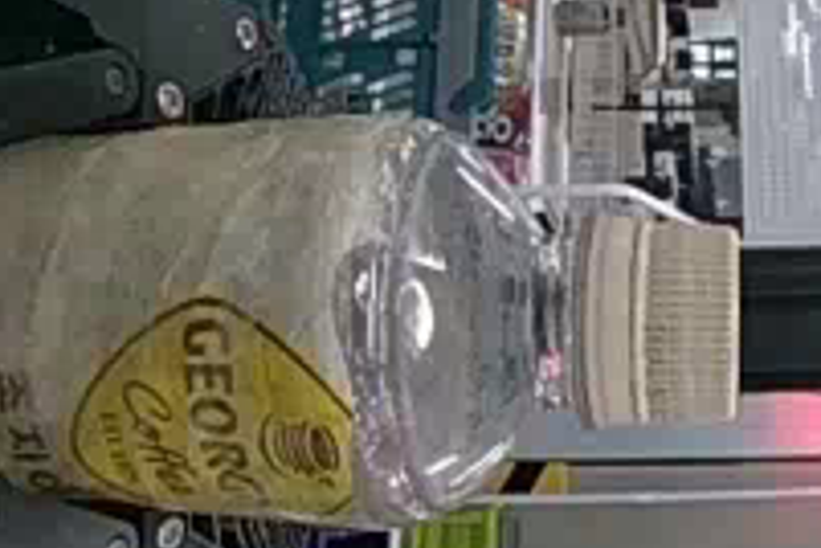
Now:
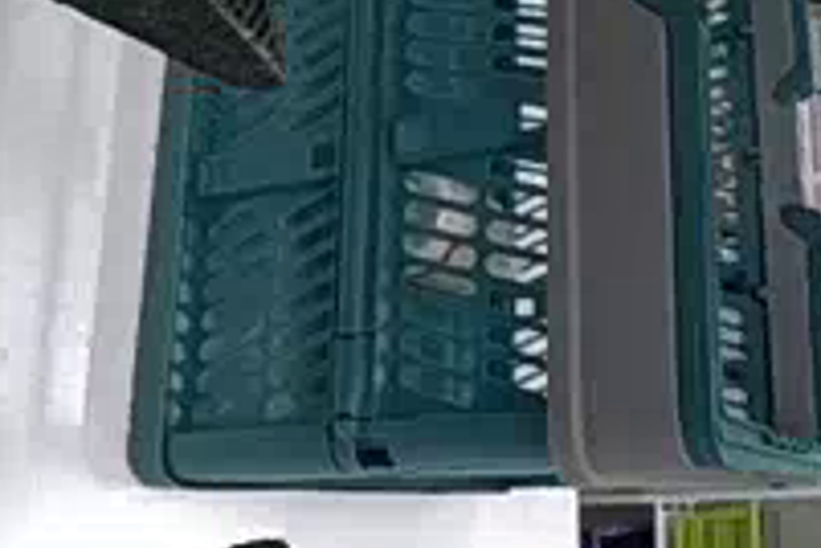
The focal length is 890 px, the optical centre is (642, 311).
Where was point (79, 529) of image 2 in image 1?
out of view
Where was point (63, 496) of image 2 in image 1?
out of view
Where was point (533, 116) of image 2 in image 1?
hidden
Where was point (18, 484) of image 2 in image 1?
out of view
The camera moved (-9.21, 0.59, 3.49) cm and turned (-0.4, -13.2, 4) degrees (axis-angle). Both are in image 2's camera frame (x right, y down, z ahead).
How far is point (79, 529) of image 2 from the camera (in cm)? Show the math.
Same point in image 1: out of view, so can't triangulate
Depth ~ 33.3 cm
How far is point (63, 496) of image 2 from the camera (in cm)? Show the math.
Same point in image 1: out of view, so can't triangulate
Depth ~ 32.7 cm
